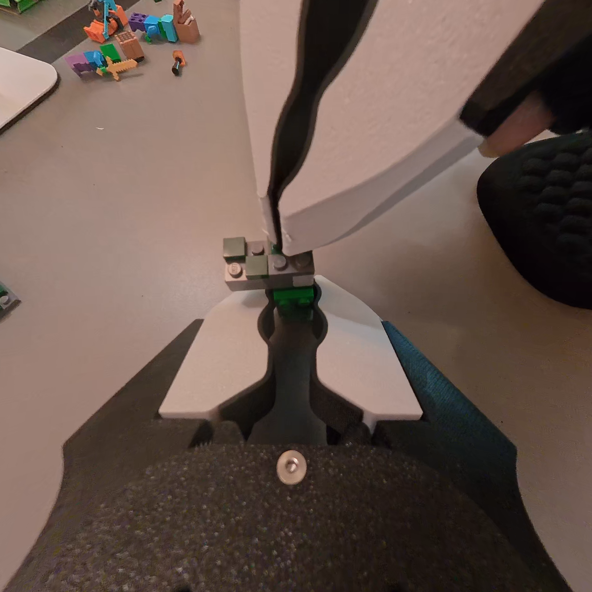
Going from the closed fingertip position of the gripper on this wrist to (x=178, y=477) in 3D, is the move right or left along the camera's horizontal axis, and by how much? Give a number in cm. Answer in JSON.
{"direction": "left", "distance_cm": 2.1}

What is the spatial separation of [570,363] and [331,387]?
16.4cm

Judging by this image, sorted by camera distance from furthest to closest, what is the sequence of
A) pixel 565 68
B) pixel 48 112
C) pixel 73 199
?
pixel 48 112 > pixel 73 199 > pixel 565 68

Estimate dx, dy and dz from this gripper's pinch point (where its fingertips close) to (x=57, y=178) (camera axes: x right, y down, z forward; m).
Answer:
(-0.184, -0.082, 0.049)

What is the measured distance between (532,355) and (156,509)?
0.190m

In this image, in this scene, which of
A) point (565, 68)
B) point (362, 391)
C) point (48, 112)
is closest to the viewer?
point (565, 68)

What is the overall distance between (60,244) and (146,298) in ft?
0.260

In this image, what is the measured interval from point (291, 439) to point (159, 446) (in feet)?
0.296

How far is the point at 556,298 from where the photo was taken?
6.03 inches

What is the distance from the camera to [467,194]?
0.606 ft

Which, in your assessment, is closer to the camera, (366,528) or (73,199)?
(366,528)

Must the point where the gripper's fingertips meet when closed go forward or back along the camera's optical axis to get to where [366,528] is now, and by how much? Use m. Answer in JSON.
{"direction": "back", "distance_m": 0.102}

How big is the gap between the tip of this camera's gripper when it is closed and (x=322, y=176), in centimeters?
9.1

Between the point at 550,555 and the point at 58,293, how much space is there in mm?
297

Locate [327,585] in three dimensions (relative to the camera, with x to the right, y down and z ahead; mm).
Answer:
(5, 42, 36)

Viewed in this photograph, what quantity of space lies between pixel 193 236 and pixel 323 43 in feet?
0.480

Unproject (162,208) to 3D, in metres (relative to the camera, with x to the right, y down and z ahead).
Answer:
(-0.098, -0.064, 0.182)

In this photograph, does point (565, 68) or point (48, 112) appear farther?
point (48, 112)

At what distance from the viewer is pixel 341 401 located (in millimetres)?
66

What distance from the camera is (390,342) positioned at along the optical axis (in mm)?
85

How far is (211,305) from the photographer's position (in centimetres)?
15.6

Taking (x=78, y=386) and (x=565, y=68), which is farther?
(x=78, y=386)

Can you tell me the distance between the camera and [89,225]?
0.582 ft

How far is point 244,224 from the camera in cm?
17.7

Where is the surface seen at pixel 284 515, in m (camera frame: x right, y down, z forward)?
(-0.002, 0.038, 0.043)

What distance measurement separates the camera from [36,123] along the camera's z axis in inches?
8.40

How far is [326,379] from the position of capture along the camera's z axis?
7.1 centimetres
